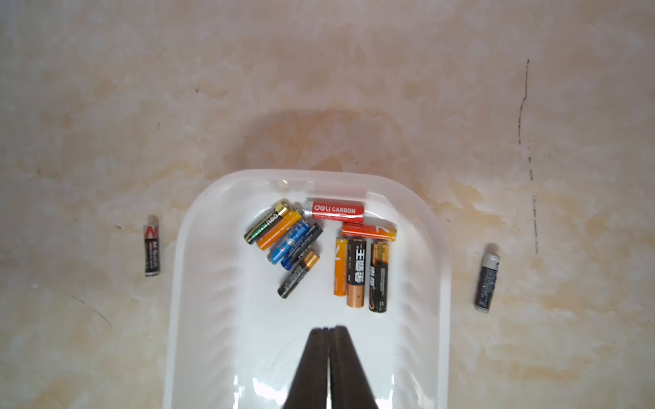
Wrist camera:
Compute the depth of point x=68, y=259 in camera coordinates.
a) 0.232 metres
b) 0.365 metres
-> a)
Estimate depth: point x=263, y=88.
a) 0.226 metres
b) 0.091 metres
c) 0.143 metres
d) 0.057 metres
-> a)
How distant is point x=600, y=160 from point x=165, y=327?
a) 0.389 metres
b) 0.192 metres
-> a)
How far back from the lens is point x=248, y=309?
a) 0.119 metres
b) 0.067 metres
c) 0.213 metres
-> c)
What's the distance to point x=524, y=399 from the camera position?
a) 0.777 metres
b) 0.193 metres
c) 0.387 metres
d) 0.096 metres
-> b)
